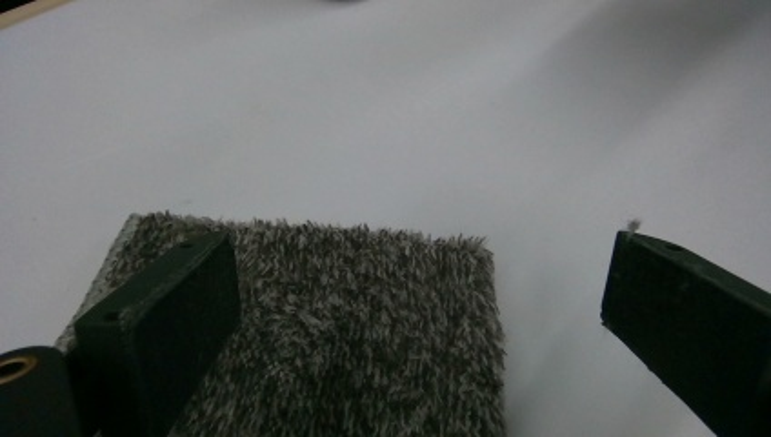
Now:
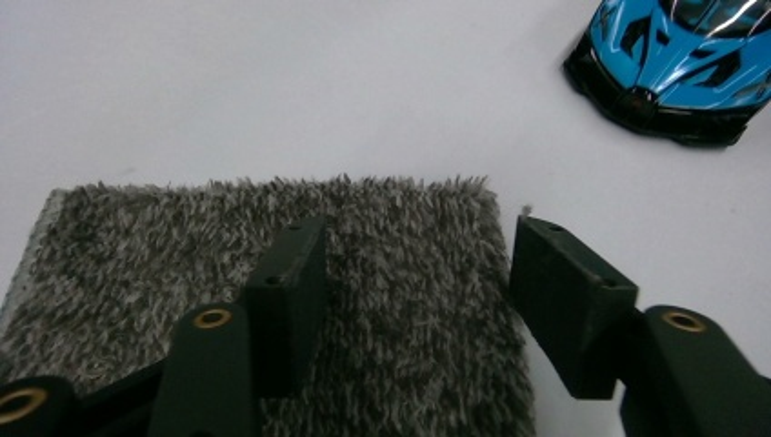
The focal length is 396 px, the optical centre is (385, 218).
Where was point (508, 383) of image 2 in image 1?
[483, 417]
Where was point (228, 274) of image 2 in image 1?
[259, 297]
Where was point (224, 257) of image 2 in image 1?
[258, 283]
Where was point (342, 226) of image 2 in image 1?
[357, 267]
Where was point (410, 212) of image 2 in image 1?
[416, 261]
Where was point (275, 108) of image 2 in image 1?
[314, 161]
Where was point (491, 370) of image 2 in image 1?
[470, 404]
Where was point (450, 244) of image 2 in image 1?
[447, 292]
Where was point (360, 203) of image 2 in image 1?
[375, 249]
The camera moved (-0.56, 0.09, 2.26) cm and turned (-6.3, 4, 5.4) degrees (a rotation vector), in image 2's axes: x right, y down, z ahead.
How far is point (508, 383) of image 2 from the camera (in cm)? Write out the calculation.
Same point in image 1: (483, 417)
Lens distortion: small
Corrected for the turn = (483, 417) rotated by (6.3, -4, -5.4) degrees = (466, 355)
Parallax in x = 466 - 508 = -42 px
Pixels from centre = 466 - 385 = 81 px
Depth = (focal length * move right - pixels from centre * move ahead) / parallax = (396 * (-0.56) - 81 * 2.26) / (-42) = (-221.76 - 183.06) / (-42) = -404.82 / (-42) = 9.6 cm
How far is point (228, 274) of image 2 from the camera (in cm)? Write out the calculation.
Same point in image 1: (259, 297)
Lens distortion: small
Corrected for the turn = (259, 297) rotated by (6.3, -4, -5.4) degrees = (236, 267)
Parallax in x = 236 - 228 = 8 px, too small to triangulate
Depth ~ 9.8 cm
